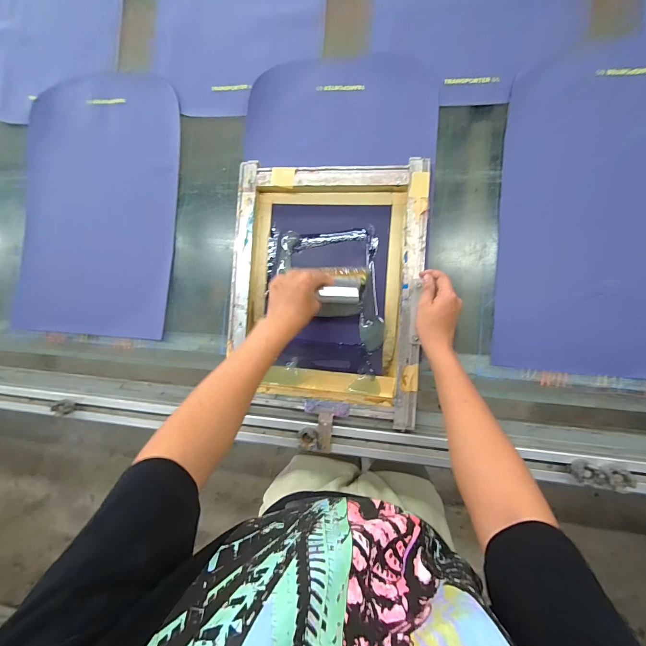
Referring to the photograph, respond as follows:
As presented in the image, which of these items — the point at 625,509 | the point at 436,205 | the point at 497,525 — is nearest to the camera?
the point at 497,525

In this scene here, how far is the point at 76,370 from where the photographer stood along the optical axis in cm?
76.5

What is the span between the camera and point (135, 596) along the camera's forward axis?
0.204m

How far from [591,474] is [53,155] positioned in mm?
1244

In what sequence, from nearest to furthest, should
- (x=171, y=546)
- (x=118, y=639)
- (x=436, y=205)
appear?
1. (x=118, y=639)
2. (x=171, y=546)
3. (x=436, y=205)

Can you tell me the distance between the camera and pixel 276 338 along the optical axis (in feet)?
1.514

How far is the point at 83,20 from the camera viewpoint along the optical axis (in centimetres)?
78.5

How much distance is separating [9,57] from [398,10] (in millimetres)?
955

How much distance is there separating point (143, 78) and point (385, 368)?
844 mm

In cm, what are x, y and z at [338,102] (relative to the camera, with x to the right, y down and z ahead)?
(3.2, -45.9, 65.3)

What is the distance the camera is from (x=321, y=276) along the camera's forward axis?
51.6cm

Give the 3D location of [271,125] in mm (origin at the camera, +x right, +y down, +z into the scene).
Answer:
(-109, -414, 659)

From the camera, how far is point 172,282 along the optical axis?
70.0 centimetres

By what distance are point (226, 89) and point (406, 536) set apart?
88.2cm

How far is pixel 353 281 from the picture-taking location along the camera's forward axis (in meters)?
0.579

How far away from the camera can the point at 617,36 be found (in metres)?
0.589

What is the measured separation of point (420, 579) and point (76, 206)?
37.87 inches

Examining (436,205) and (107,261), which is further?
(107,261)

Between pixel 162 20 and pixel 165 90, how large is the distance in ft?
0.526

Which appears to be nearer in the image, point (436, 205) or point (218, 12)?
point (436, 205)

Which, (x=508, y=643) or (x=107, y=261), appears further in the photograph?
(x=107, y=261)

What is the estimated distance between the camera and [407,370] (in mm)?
582

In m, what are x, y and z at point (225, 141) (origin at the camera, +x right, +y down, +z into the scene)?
(-0.208, -0.387, 0.669)
